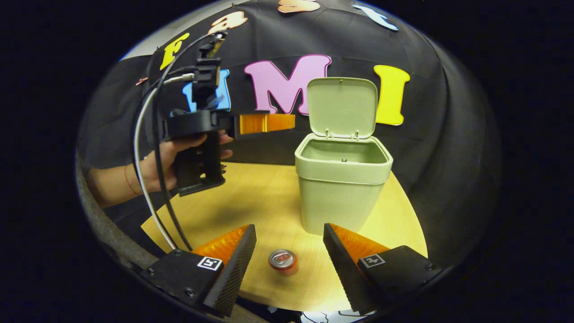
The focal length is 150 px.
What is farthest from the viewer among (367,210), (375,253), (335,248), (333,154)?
(333,154)

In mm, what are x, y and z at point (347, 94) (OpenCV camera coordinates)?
(158, -214, 309)

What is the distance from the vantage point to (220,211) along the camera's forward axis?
505 millimetres

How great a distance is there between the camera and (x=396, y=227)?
32.6 centimetres

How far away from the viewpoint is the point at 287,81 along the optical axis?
1.508ft

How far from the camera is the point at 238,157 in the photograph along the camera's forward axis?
84.2 centimetres

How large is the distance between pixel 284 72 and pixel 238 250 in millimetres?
593

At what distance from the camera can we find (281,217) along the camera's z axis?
1.528 ft

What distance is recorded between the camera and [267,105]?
545mm

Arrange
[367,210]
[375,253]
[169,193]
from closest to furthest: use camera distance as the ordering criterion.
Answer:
[375,253]
[367,210]
[169,193]

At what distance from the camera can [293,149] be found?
696mm

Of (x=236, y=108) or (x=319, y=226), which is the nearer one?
(x=319, y=226)

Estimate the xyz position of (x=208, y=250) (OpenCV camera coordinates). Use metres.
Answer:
(-0.062, 0.075, 0.082)

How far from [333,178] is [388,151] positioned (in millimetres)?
506

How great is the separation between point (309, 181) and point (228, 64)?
63.7 cm

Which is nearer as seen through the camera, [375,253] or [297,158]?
[375,253]

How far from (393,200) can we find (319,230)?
337mm

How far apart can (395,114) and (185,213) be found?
3.329 ft

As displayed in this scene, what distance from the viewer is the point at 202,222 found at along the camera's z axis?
44.8 cm

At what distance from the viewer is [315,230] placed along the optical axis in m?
0.374

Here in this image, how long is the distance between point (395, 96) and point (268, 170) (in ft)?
2.431

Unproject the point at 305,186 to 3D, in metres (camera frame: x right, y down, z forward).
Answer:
(0.039, 0.049, 0.302)

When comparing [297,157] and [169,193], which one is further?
[169,193]
